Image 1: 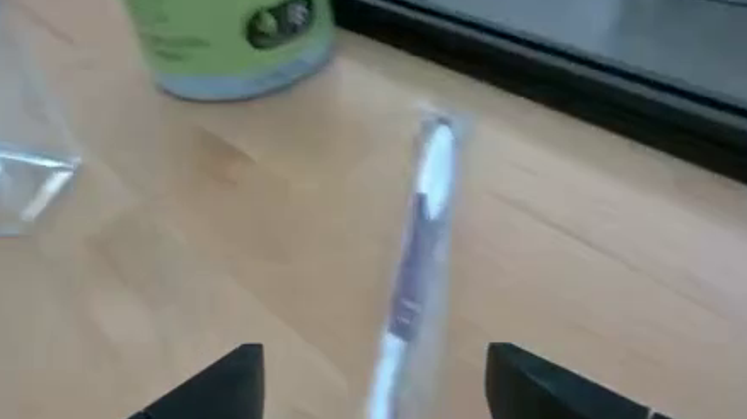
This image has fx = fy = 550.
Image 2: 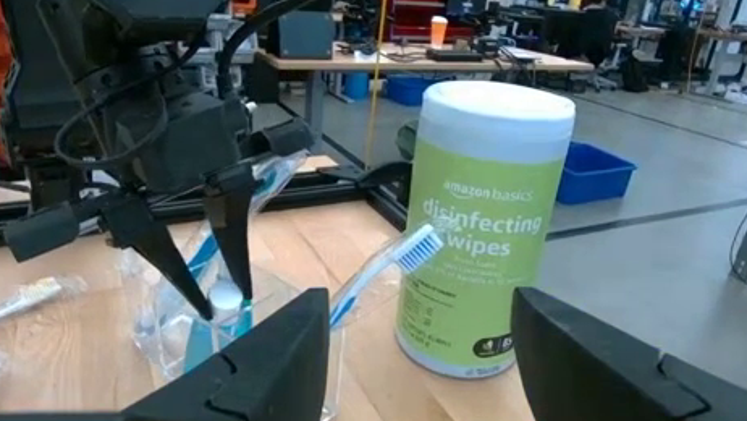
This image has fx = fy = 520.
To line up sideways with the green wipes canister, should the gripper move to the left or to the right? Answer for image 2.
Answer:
right
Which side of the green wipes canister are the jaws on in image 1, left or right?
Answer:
right
